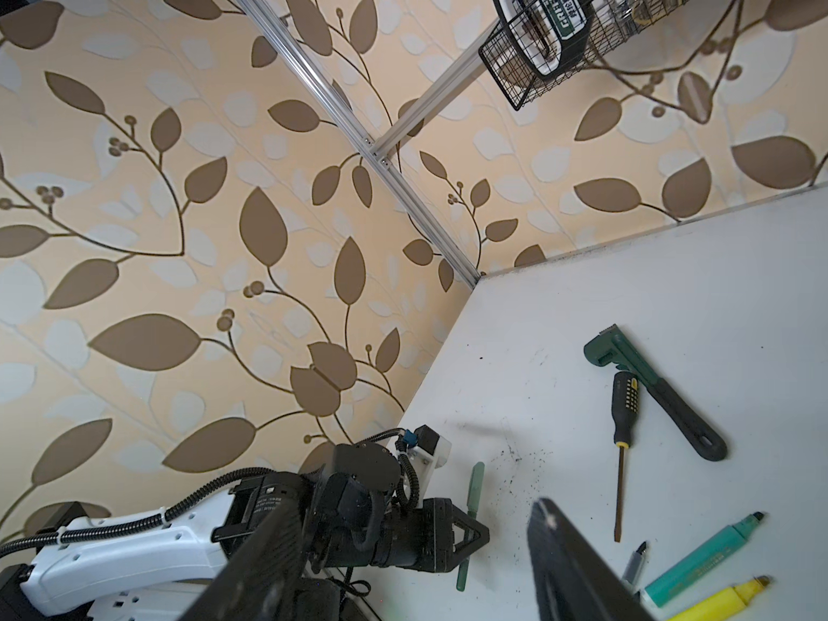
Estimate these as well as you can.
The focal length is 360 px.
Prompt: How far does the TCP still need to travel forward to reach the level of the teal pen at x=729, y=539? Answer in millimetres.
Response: 131

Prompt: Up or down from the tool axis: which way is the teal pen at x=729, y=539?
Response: down

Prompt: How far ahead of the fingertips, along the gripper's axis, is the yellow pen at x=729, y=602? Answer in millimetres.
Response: 96

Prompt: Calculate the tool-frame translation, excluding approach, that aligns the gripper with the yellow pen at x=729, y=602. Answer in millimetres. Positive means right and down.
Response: 253, 235

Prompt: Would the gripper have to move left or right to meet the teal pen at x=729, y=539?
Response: right

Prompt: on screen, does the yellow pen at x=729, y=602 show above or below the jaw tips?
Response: below

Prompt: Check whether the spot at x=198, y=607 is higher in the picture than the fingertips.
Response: no

